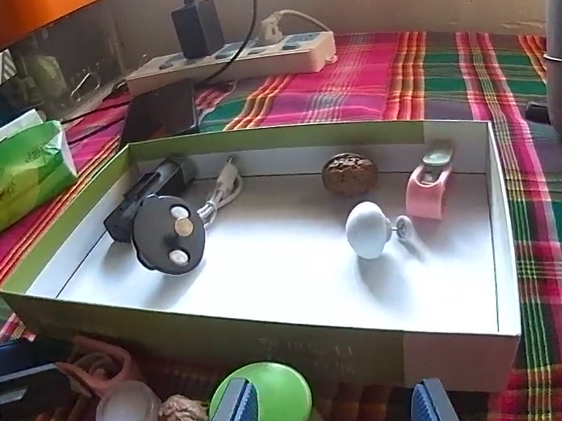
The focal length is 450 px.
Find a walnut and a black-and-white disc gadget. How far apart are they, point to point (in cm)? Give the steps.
Walnut: at (350, 173), depth ≈ 23.3 cm
Black-and-white disc gadget: at (170, 235), depth ≈ 22.2 cm
Difference in the image plane ≈ 9.9 cm
Depth difference = 23.3 - 22.2 = 1.1 cm
Straight-line distance = sqrt(difference in the image plane^2 + depth difference^2) = sqrt(9.9^2 + 1.1^2) = 10.0 cm
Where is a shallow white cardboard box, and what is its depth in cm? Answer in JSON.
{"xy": [451, 354], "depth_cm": 14.0}
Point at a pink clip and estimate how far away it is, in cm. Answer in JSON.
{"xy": [429, 190], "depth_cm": 21.2}
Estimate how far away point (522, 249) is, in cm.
20.5
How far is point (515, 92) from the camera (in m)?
0.336
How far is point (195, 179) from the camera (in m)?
0.294
